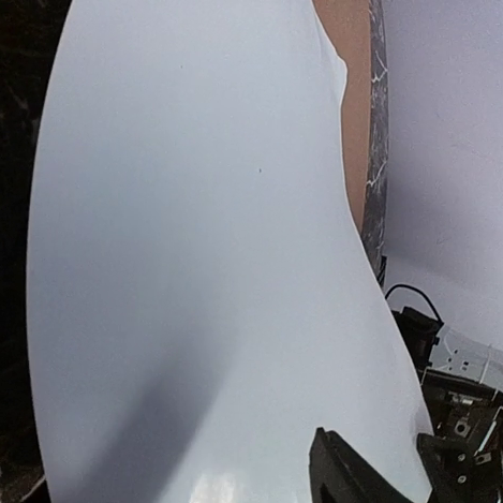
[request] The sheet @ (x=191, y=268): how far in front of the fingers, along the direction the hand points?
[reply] 6.9 centimetres in the pointing direction.
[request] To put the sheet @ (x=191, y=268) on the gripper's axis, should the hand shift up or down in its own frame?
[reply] Shift up.
